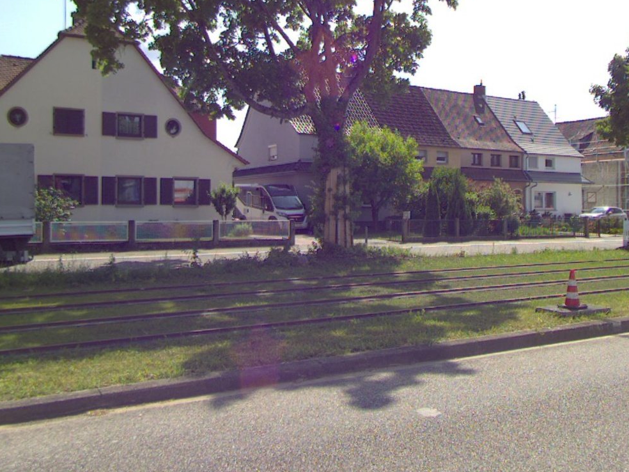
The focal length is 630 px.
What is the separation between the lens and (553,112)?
61491 millimetres

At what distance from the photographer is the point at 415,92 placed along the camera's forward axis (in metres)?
46.3

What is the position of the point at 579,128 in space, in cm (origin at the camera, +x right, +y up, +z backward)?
(2460, 954, -5772)

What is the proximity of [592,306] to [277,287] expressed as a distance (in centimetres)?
532

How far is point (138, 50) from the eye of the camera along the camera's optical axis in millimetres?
28093

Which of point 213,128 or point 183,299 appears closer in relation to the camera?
point 183,299

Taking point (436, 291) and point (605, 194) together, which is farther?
point (605, 194)

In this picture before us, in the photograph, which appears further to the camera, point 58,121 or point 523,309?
point 58,121

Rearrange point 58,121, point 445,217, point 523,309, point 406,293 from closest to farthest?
1. point 523,309
2. point 406,293
3. point 58,121
4. point 445,217

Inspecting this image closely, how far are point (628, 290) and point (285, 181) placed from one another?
26.4m

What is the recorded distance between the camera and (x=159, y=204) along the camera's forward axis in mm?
29089

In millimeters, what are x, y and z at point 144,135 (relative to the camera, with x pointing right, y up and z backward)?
(-7758, 4397, -28591)

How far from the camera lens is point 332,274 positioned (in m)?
13.9

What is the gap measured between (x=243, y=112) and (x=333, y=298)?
114 ft

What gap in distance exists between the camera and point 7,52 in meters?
29.3

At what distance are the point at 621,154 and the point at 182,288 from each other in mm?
48349

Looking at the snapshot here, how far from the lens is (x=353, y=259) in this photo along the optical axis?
15871 millimetres

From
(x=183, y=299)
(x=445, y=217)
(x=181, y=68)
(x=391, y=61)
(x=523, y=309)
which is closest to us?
(x=523, y=309)

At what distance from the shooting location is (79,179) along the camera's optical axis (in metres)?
27.3

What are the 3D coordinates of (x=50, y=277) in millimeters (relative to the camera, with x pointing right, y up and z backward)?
(-5064, -758, -12176)

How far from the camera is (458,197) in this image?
30.7m

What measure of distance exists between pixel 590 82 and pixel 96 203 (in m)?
22.3

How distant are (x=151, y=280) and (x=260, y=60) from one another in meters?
8.44
